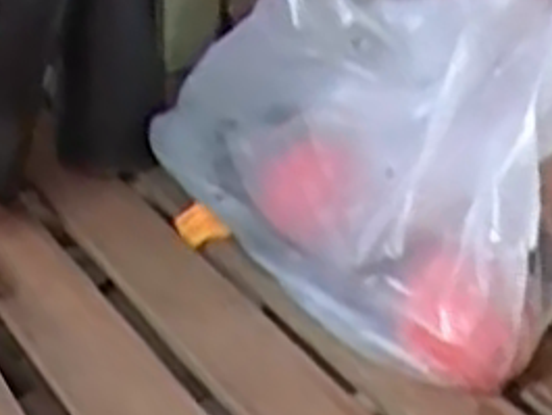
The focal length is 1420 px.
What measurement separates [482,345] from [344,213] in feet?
0.378

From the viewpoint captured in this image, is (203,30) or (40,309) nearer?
(40,309)

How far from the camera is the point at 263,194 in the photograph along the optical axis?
84.9cm

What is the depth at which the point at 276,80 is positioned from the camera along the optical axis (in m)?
0.902

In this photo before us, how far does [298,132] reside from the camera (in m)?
0.843

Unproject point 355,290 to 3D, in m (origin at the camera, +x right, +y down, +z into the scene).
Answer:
(0.043, 0.046, 0.783)

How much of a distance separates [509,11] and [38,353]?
1.063 feet

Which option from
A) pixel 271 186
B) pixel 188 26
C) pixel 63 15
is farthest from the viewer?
pixel 188 26

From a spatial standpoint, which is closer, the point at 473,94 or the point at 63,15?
the point at 473,94

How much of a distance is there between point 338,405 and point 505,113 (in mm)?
179

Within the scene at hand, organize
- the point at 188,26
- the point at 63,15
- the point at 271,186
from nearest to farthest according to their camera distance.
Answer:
the point at 271,186, the point at 63,15, the point at 188,26

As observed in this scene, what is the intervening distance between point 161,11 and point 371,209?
377 millimetres

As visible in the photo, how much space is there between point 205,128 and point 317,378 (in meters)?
0.210

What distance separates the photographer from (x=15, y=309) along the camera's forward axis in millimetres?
822

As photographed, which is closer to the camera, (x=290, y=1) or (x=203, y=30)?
(x=290, y=1)

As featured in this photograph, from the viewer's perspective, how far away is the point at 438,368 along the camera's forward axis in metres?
0.733

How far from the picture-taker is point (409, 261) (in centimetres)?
75.0

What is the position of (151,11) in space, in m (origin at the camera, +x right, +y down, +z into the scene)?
(-0.095, -0.148, 1.067)

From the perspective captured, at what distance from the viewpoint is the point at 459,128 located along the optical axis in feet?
2.532

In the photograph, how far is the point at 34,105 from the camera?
981 mm

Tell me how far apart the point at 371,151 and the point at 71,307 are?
0.200 metres

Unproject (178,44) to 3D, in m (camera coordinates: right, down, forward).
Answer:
(-0.079, -0.131, 1.136)

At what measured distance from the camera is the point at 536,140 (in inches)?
28.28
